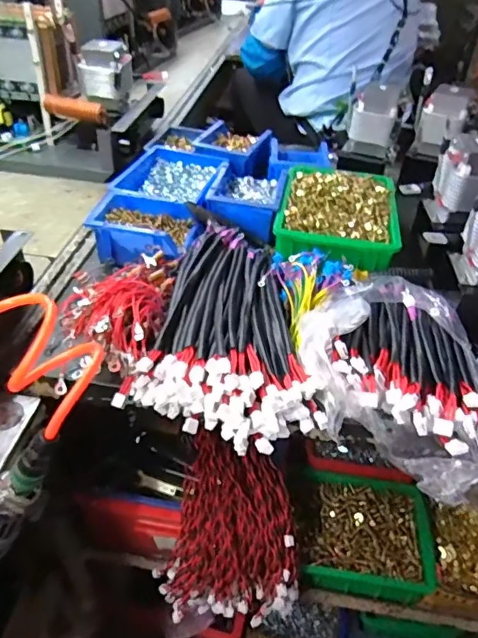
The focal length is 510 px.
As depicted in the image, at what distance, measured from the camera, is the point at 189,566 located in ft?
2.34

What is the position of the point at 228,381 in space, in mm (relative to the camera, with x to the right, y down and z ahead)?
(-11, 61, 496)

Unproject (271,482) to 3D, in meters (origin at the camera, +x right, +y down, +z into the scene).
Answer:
(0.049, 0.242, 0.748)

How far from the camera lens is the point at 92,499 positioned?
731 millimetres

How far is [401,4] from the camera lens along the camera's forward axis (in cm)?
132.1

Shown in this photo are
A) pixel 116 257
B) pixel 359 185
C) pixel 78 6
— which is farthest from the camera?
pixel 78 6

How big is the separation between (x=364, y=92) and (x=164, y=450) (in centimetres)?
73.2

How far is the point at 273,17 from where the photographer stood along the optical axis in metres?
1.37

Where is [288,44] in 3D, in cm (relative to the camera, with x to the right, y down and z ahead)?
(13.7, -75.2, 138.7)

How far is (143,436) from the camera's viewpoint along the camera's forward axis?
34.81 inches

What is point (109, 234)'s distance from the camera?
2.338 feet

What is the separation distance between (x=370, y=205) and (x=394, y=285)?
0.555ft

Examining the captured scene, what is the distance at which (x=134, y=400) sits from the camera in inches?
21.41

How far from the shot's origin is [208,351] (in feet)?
1.75

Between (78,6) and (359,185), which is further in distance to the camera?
(78,6)

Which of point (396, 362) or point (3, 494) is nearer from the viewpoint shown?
point (3, 494)

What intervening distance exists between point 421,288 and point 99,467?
1.674 ft

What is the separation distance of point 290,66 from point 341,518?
1.19 metres

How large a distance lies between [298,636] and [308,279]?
79.1cm

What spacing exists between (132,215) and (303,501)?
554mm

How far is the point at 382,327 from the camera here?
61.0 cm

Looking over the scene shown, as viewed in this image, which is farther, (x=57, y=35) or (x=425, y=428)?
(x=57, y=35)

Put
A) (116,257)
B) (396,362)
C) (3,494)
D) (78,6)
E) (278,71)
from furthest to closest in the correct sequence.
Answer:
(278,71) > (78,6) > (116,257) > (396,362) > (3,494)
